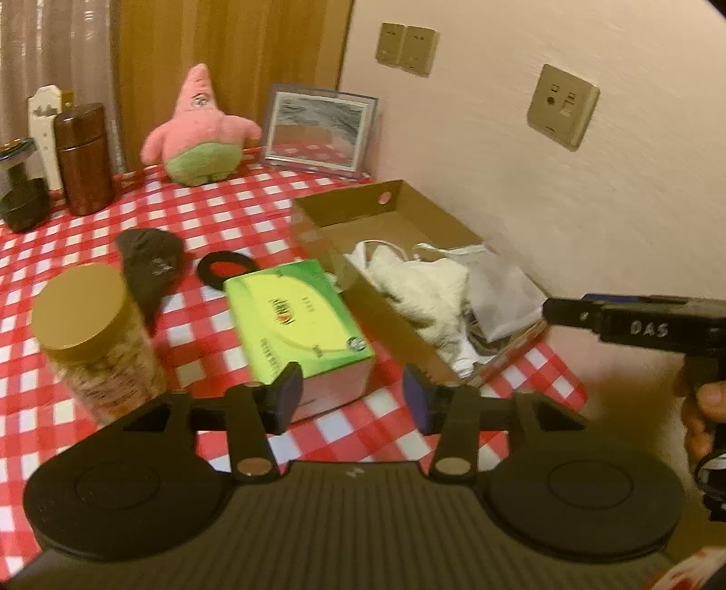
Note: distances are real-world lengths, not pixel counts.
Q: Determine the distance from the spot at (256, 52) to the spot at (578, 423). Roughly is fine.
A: 79cm
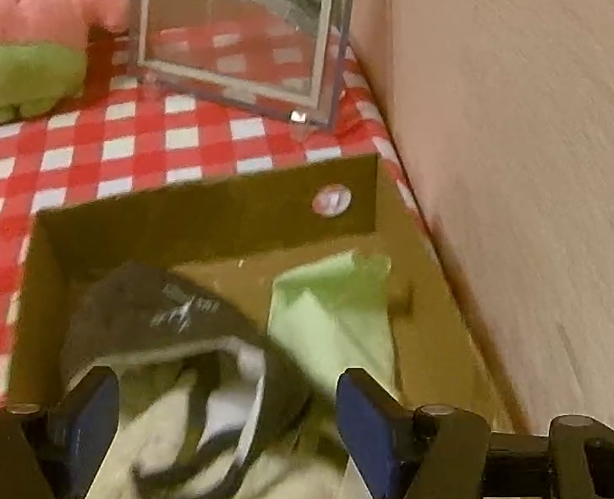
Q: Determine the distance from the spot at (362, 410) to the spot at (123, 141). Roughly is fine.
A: 44cm
